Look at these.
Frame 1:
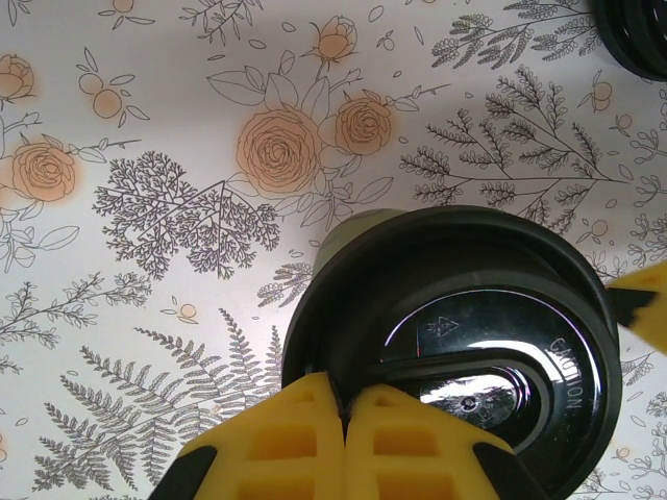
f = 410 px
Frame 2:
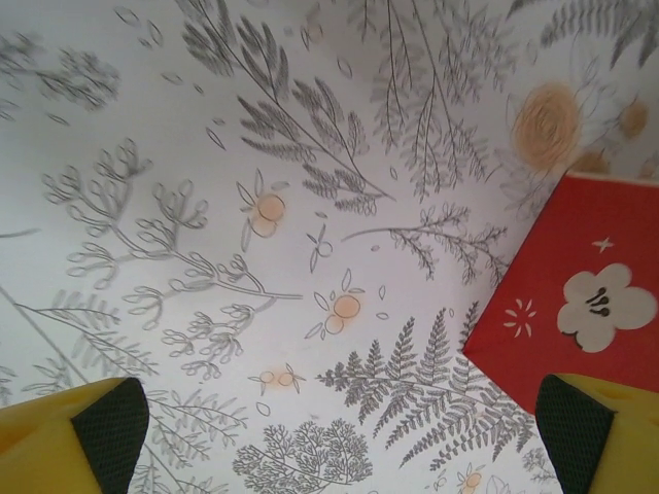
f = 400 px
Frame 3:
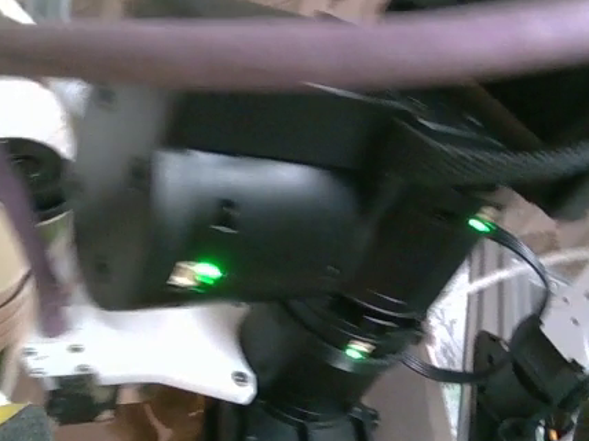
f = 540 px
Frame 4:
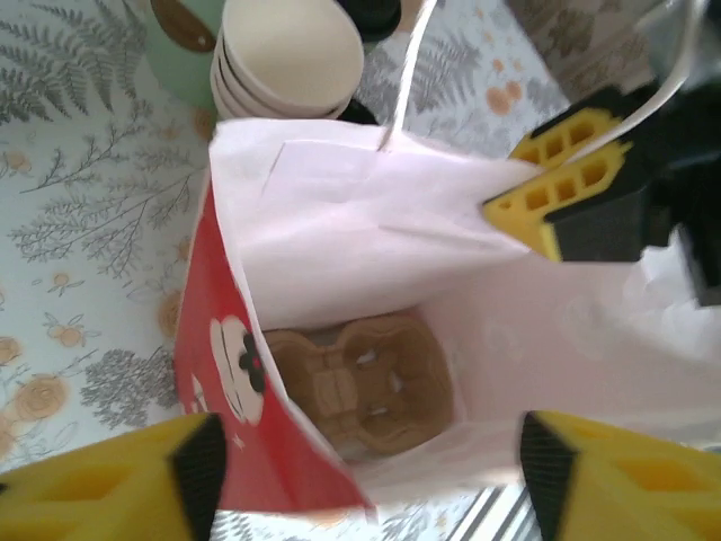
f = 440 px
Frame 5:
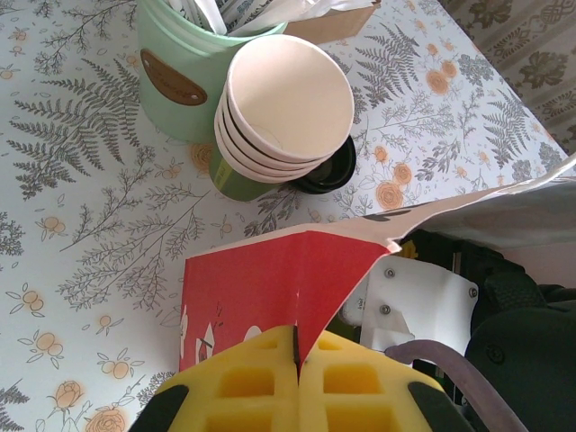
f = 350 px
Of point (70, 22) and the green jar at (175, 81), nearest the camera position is the green jar at (175, 81).
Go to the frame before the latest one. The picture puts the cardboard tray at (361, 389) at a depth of thirty-six centimetres.
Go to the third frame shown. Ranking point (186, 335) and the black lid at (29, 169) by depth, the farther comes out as the black lid at (29, 169).
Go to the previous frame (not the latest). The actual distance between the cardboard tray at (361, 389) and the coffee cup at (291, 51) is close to twenty-five centimetres.
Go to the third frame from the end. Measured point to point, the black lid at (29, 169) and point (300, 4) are forty-four centimetres apart.
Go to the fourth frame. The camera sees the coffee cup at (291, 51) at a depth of twenty-six centimetres.
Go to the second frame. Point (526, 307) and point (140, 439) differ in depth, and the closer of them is point (140, 439).
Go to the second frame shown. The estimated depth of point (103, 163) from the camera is fourteen centimetres.
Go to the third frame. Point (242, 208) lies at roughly eleven centimetres from the camera.
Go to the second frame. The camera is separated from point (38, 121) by thirteen centimetres.
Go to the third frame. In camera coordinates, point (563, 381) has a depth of forty-five centimetres.
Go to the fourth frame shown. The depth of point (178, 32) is thirty-one centimetres.
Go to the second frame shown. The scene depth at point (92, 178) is fourteen centimetres.
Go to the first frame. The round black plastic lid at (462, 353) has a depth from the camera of nine centimetres.
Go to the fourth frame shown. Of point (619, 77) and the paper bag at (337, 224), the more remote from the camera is point (619, 77).
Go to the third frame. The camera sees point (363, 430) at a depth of twenty centimetres.
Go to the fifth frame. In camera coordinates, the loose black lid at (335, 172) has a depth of thirty-nine centimetres.
